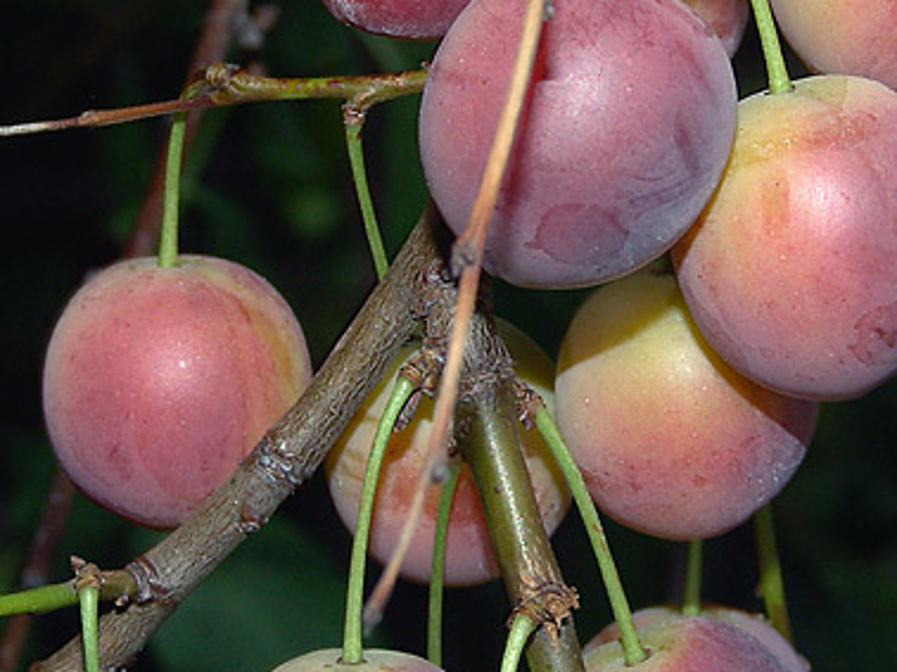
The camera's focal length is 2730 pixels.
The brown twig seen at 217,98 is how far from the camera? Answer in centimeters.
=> 23.6 centimeters.
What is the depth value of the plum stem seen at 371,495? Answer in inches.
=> 8.9 inches.
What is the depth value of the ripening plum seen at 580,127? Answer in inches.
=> 8.1 inches.
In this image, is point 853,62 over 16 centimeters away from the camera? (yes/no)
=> Yes.
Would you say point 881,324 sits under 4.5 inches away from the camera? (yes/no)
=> No.
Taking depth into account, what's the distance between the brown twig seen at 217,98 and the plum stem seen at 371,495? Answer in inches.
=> 1.5 inches.
